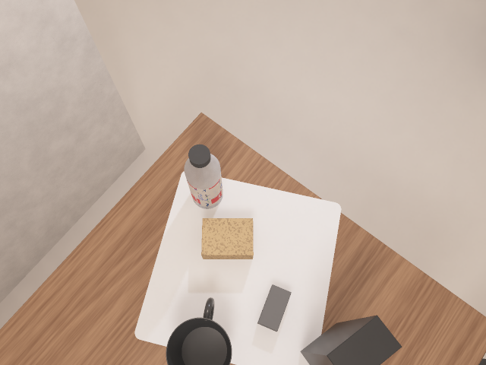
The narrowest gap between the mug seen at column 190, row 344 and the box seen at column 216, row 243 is 7 cm.
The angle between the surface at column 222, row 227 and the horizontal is 0 deg.
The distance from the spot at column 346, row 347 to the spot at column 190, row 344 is 28 cm.
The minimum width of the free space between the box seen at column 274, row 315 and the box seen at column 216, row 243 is 5 cm.
